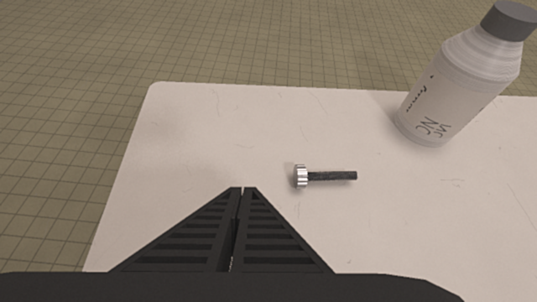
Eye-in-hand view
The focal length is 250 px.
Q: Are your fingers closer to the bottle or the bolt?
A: The bolt.
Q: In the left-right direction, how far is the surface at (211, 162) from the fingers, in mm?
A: Left 35 millimeters.
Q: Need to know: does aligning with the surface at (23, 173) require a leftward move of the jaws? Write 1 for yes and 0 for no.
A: 1
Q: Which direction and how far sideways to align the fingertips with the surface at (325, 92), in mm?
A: Right 77 millimeters.
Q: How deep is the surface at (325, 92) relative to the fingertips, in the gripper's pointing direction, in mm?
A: Approximately 168 millimeters.
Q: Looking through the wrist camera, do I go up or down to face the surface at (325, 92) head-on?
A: Up.
